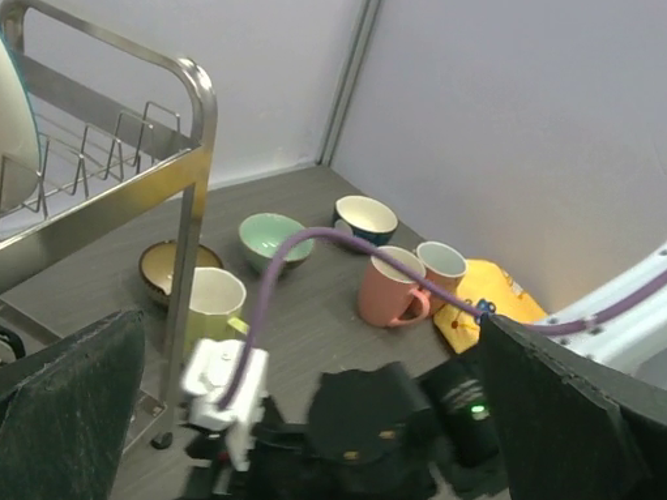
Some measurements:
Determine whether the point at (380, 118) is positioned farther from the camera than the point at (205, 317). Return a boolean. true
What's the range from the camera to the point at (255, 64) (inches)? I'd estimate 38.2 inches.
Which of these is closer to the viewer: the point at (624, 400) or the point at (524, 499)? The point at (624, 400), by the look of it.
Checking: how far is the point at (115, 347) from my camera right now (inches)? Approximately 4.9 inches.
